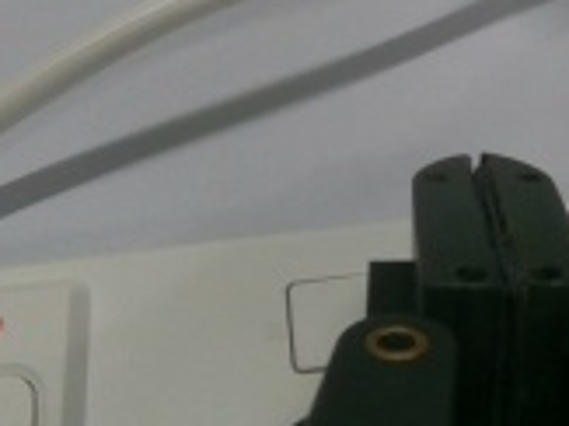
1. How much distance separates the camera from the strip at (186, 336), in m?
About 0.113 meters
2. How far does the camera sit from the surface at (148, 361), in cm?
About 11.2 centimeters
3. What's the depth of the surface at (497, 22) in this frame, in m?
About 0.170 meters
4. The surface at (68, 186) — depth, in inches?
About 6.2 inches
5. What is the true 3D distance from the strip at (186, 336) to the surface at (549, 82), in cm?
About 9.9 centimeters
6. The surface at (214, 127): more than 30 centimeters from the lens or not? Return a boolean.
False
